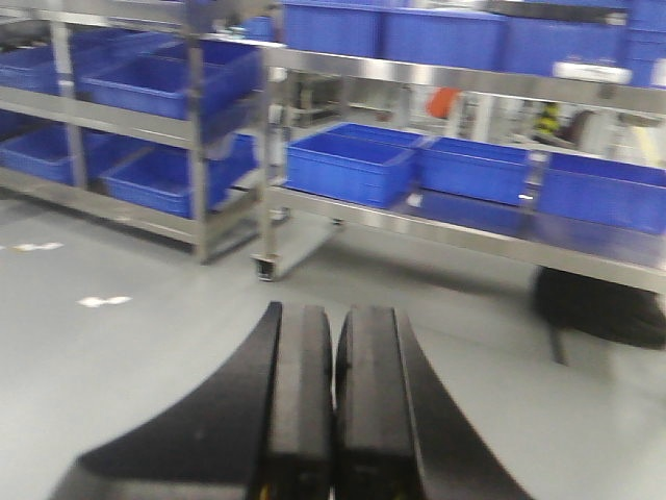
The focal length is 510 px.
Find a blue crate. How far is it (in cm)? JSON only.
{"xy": [366, 172], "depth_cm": 182.8}
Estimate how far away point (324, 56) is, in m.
1.725
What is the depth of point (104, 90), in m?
2.150
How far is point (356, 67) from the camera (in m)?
1.691
